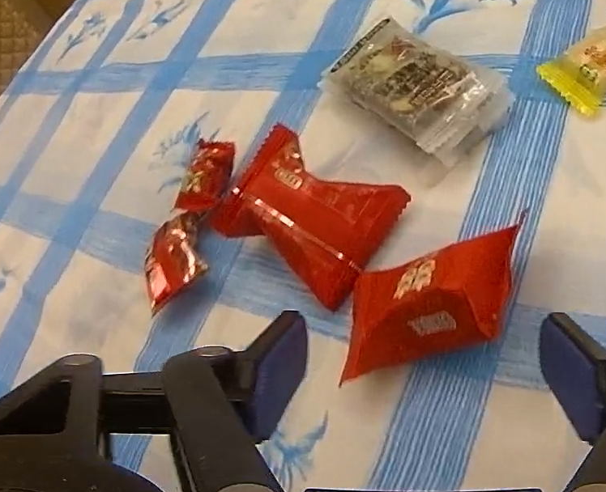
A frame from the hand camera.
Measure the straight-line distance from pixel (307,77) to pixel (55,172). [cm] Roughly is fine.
20cm.
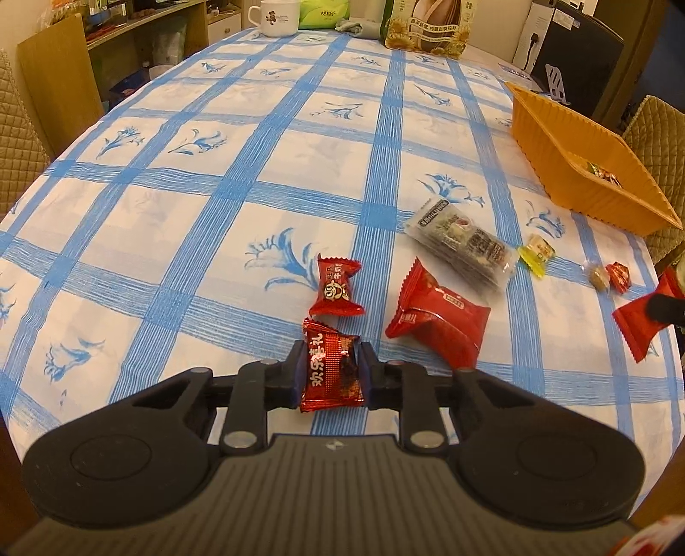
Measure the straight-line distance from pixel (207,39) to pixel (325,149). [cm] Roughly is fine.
117cm.
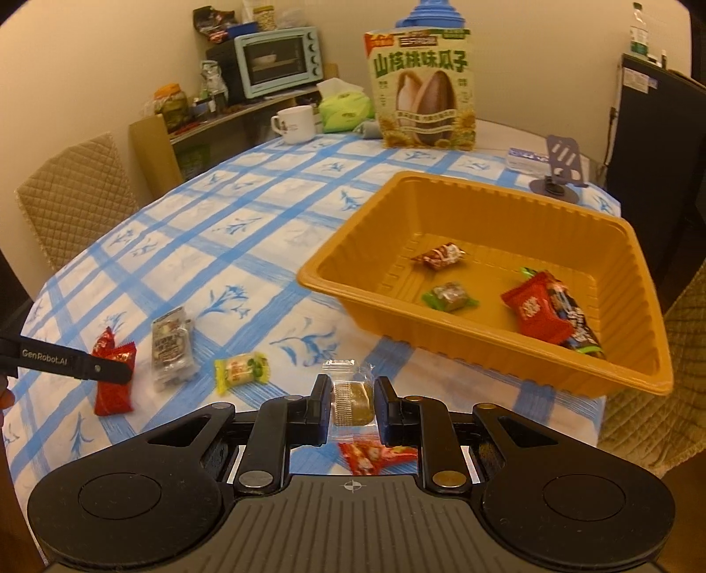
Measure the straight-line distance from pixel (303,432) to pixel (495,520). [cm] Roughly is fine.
6cm.
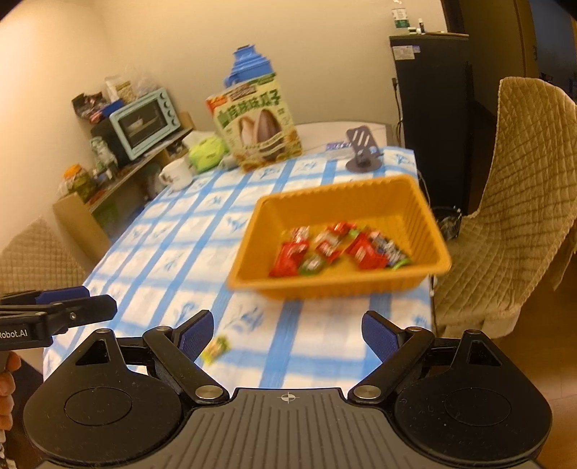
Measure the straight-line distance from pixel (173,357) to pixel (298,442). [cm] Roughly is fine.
5cm.
